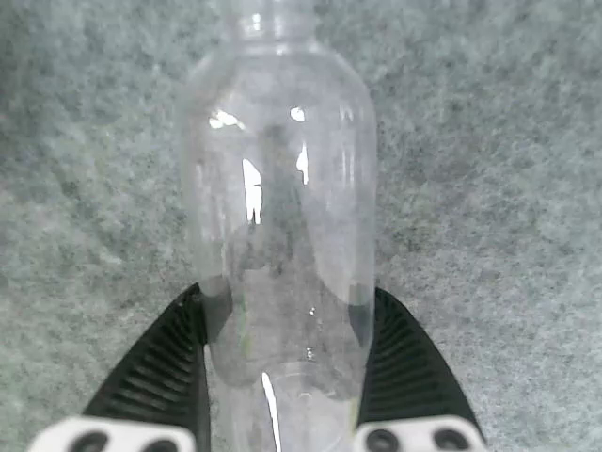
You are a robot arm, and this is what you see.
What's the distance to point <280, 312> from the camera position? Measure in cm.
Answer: 11.9 cm
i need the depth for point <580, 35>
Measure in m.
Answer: 0.106 m
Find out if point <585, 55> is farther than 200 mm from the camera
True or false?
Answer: false
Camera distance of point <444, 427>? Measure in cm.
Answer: 7.5 cm
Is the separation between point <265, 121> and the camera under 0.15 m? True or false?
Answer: true
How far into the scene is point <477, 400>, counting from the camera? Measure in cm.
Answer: 14.8 cm
